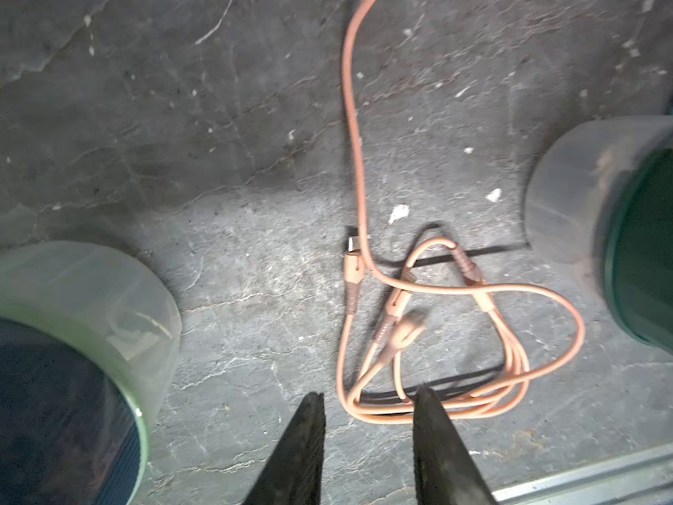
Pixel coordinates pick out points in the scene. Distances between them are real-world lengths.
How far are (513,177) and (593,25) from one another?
0.076 metres

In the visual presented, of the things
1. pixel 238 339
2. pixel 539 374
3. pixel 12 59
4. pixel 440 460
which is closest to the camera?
pixel 440 460

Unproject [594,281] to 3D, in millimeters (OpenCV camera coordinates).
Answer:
(107, 11, 135)

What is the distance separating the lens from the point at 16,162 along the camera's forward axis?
146 millimetres

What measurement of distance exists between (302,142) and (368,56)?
1.77 inches

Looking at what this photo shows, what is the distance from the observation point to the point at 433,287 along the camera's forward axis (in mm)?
179

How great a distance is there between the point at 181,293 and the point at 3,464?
93 millimetres

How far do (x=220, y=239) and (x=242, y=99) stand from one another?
0.059 metres

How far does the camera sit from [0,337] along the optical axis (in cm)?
9.1

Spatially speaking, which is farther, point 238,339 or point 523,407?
point 523,407

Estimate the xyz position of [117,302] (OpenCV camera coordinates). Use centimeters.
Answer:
(-7.4, 1.5, 12.9)

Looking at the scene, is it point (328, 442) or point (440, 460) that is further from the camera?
point (328, 442)

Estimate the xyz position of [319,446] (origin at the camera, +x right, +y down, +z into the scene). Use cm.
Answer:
(-0.4, 4.7, 9.7)

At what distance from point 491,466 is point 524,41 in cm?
24.5

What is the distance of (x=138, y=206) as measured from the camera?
156 millimetres

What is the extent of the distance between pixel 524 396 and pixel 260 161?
0.209 meters

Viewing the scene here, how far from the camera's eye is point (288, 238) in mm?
168

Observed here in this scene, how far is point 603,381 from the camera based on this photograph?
0.227m

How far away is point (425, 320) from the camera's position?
193mm

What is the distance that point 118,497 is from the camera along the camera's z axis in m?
0.111

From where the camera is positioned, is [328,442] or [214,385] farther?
[328,442]

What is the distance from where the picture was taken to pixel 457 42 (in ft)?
0.473

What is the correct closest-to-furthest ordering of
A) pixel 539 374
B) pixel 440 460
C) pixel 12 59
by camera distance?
pixel 440 460 < pixel 12 59 < pixel 539 374
